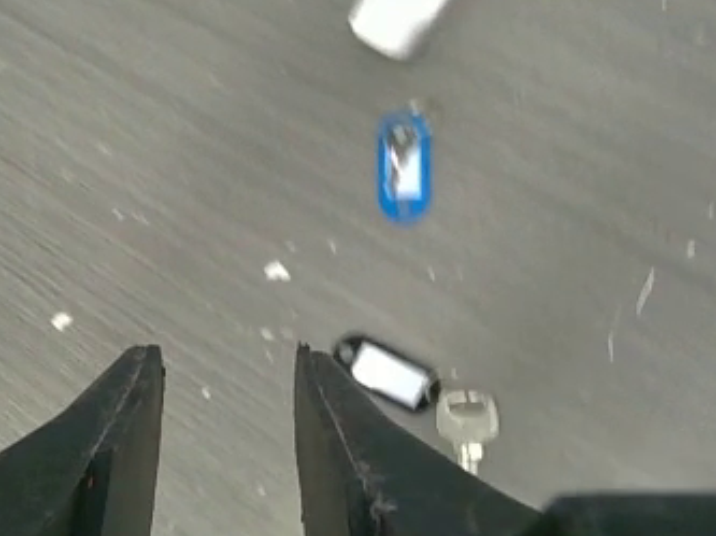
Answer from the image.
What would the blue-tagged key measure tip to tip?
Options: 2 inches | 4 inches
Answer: 2 inches
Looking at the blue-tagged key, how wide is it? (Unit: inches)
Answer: 1 inch
